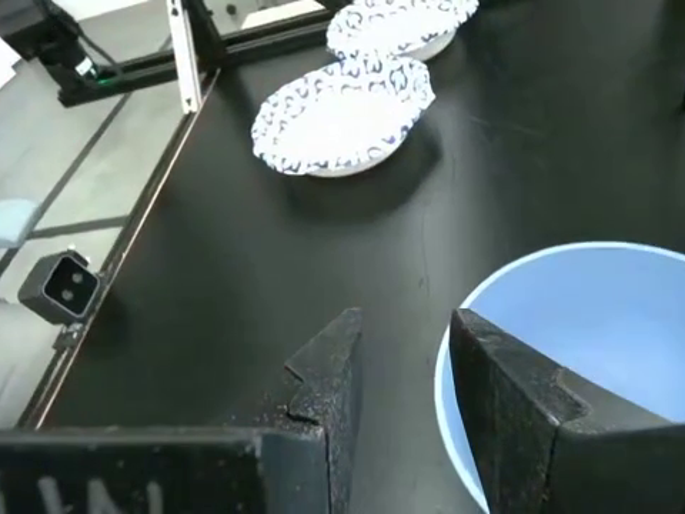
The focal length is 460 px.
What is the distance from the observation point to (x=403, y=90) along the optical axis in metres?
0.466

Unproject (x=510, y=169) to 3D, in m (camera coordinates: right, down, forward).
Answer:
(0.140, -0.073, 0.379)

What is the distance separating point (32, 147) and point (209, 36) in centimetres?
241.1

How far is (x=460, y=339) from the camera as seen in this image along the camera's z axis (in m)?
0.094

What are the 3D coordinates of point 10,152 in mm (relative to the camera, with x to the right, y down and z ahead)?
(-1774, -562, 2596)

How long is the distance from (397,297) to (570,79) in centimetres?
29.1

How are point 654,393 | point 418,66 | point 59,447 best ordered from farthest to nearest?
point 418,66
point 654,393
point 59,447

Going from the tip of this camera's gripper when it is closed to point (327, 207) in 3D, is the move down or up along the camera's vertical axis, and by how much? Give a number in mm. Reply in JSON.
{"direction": "up", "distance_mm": 62}

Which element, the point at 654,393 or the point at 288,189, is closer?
the point at 654,393

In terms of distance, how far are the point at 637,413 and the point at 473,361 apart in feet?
0.105

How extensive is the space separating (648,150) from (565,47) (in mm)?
183

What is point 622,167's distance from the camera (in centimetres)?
34.4

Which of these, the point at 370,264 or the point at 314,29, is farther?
the point at 314,29

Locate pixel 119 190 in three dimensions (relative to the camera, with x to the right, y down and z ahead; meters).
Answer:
(-0.934, -0.279, 2.013)

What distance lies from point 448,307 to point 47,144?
2813 mm

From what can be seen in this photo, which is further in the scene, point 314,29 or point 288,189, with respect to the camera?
point 314,29

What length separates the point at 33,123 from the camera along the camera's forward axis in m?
2.779

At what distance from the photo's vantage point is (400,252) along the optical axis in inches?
13.97

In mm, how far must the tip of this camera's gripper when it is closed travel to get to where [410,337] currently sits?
201

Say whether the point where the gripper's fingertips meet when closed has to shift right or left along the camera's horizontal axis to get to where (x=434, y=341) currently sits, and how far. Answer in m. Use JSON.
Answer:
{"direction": "right", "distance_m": 0.041}

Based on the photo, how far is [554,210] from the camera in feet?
1.104

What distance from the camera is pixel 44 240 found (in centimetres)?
189.0

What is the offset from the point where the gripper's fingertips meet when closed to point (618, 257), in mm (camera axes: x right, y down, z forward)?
(117, -18, 109)

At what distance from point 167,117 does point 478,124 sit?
2190mm

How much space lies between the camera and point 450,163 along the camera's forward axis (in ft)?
1.331

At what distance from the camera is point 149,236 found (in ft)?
1.519

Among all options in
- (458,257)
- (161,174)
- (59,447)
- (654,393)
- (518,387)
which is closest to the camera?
(59,447)
